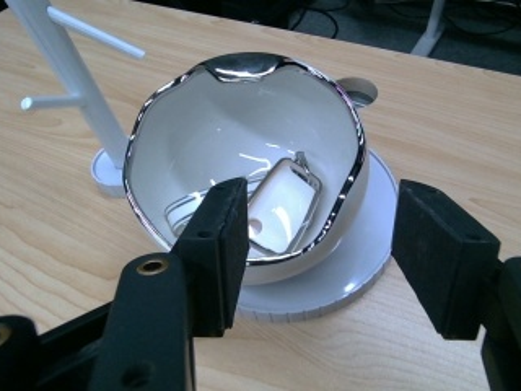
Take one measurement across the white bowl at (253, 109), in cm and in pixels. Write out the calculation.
Actual span: about 13.0 cm
Edges: (138, 114), (356, 209)
Apparent span = sqrt((356 - 138)^2 + (209 - 114)^2) = 238 px
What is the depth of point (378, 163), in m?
0.28
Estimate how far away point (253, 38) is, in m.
0.43
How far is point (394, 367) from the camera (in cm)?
20.3
